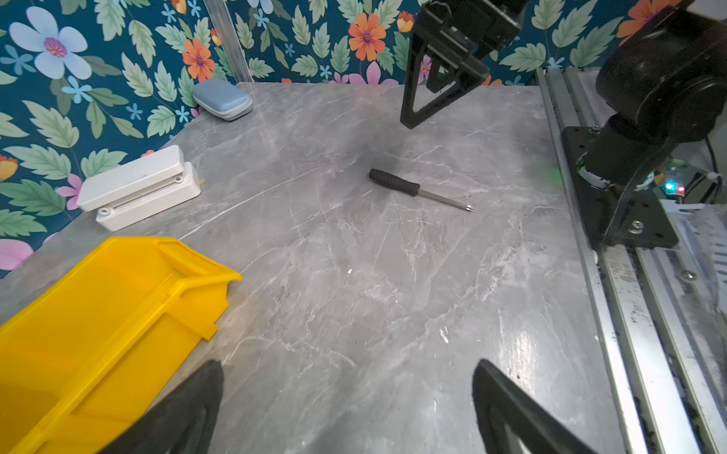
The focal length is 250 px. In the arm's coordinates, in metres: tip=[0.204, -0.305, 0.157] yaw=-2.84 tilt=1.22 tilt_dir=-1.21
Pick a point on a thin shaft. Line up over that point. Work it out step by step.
Thin shaft: pixel (428, 194)
Spot straight below the gripper: (378, 430)
Error right in the picture ≈ 0.089 m
Error up in the picture ≈ 0.246 m
Picture right, in the arm's axes = (cos(yaw), sin(yaw)) = (cos(-2.84), sin(-2.84)) = (-0.955, -0.297)
Picture up, in the arm's axes = (-sin(yaw), cos(yaw)) = (0.297, -0.955)
Move = error right × picture right + error up × picture up = 0.089 × (-0.955, -0.297) + 0.246 × (0.297, -0.955) = (-0.012, -0.261) m
Target = tip + move = (0.204, -0.305) + (-0.012, -0.261) = (0.192, -0.566) m
Distance to move = √((-0.012)² + (-0.261)²) = 0.261 m
Lined up already (within 0.02 m)? 0.261 ≥ 0.02, so no
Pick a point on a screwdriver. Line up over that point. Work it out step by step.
Screwdriver: pixel (384, 178)
Spot straight below the gripper: (378, 430)
Error right in the picture ≈ 0.032 m
Error up in the picture ≈ 0.274 m
Picture right, in the arm's axes = (cos(yaw), sin(yaw)) = (cos(-2.84), sin(-2.84)) = (-0.955, -0.297)
Picture up, in the arm's axes = (-sin(yaw), cos(yaw)) = (0.297, -0.955)
Move = error right × picture right + error up × picture up = 0.032 × (-0.955, -0.297) + 0.274 × (0.297, -0.955) = (0.051, -0.271) m
Target = tip + move = (0.204, -0.305) + (0.051, -0.271) = (0.255, -0.576) m
Distance to move = √(0.051² + (-0.271)²) = 0.276 m
Lined up already (within 0.02 m)? 0.276 ≥ 0.02, so no
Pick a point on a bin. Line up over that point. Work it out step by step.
Bin: pixel (94, 347)
Spot straight below the gripper: (378, 430)
Error right in the picture ≈ -0.297 m
Error up in the picture ≈ 0.072 m
Picture right, in the arm's axes = (cos(yaw), sin(yaw)) = (cos(-2.84), sin(-2.84)) = (-0.955, -0.297)
Picture up, in the arm's axes = (-sin(yaw), cos(yaw)) = (0.297, -0.955)
Move = error right × picture right + error up × picture up = -0.297 × (-0.955, -0.297) + 0.072 × (0.297, -0.955) = (0.305, 0.019) m
Target = tip + move = (0.204, -0.305) + (0.305, 0.019) = (0.509, -0.286) m
Distance to move = √(0.305² + 0.019²) = 0.306 m
Lined up already (within 0.02 m)? 0.306 ≥ 0.02, so no
